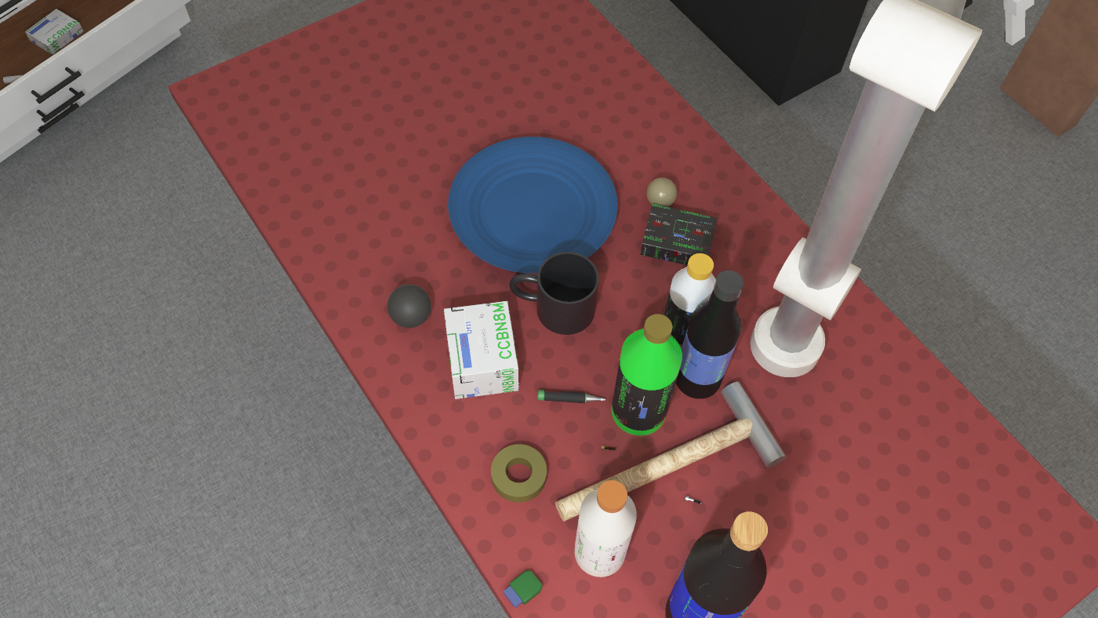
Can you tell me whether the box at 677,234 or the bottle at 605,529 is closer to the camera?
The bottle
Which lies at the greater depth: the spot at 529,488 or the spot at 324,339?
The spot at 324,339
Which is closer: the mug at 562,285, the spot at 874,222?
The mug at 562,285
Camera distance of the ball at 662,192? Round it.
1.4 meters
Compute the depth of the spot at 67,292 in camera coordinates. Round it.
2.1 meters
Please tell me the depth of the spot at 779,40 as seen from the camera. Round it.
2.3 meters
